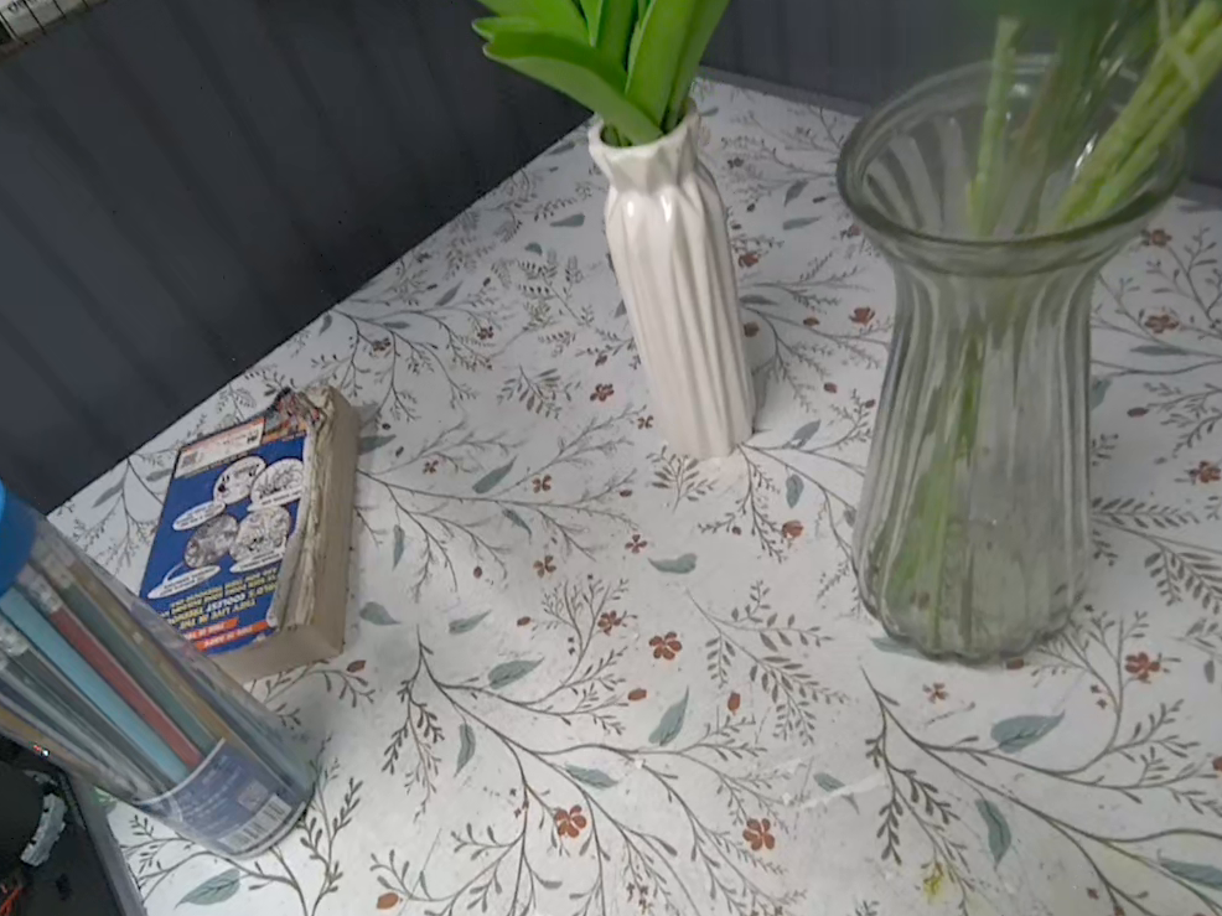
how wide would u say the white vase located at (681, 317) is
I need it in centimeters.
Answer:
5.7 cm.
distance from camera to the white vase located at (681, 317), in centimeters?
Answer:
42.3 cm.
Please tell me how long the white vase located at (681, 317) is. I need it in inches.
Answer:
6.9 in.
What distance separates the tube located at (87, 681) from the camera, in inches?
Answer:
12.0 in.
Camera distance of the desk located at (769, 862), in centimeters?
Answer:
35.8 cm.
